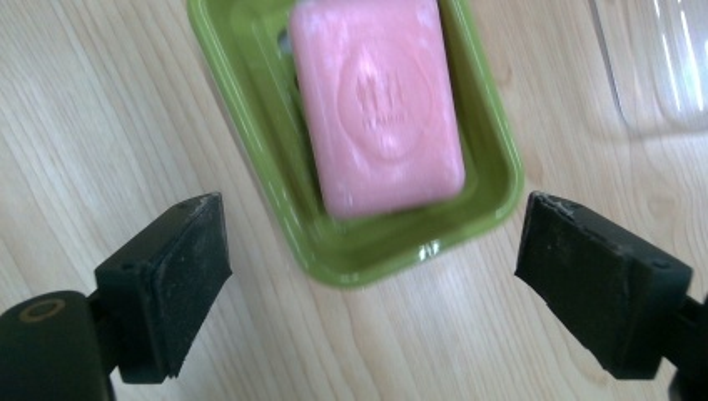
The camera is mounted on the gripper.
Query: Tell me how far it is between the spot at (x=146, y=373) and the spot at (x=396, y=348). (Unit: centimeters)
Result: 12.8 cm
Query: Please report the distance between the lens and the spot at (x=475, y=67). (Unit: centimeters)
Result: 12.4 cm
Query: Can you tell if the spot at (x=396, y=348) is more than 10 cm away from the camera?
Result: yes
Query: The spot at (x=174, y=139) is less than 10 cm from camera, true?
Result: no
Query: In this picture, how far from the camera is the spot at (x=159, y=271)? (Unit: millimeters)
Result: 65 mm
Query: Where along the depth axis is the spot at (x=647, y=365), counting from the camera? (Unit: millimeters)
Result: 66 mm
